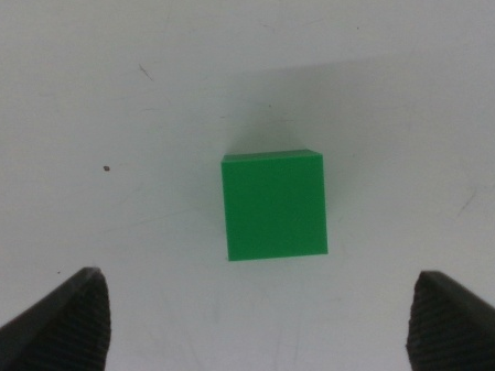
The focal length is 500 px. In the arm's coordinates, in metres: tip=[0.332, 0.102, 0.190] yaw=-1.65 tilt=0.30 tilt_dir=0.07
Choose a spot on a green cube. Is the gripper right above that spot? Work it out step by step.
Green cube: pixel (273, 179)
Going straight down, the gripper lands at: (259, 224)
Error right in the picture ~ 0.006 m
Error up in the picture ~ 0.023 m
Picture right, in the arm's axes = (cos(yaw), sin(yaw)) = (cos(-1.65), sin(-1.65)) = (-0.079, -0.997)
Picture up, in the arm's axes = (-sin(yaw), cos(yaw)) = (0.997, -0.079)
Move = error right * picture right + error up * picture up = 0.006 * (-0.079, -0.997) + 0.023 * (0.997, -0.079) = (0.022, -0.008) m
New position = tip + move = (0.332, 0.102) + (0.022, -0.008) = (0.354, 0.094) m
Distance to move = sqrt(0.022**2 + (-0.008)**2) = 0.023 m
Lined up (within 0.02 m)? 0.023 >= 0.02, so no
